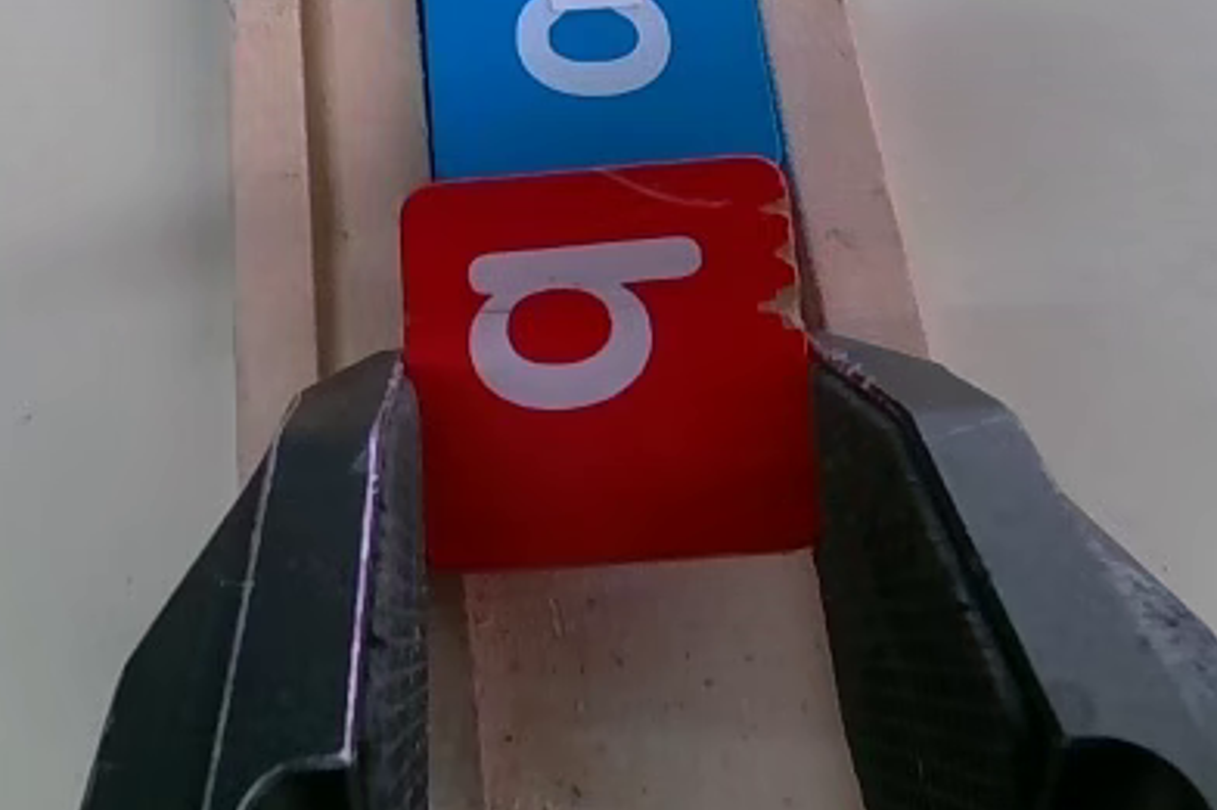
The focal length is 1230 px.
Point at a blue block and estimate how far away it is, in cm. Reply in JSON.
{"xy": [591, 29], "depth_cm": 11.4}
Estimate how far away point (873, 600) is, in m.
0.080
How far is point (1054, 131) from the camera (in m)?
0.122
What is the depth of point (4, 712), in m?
0.101
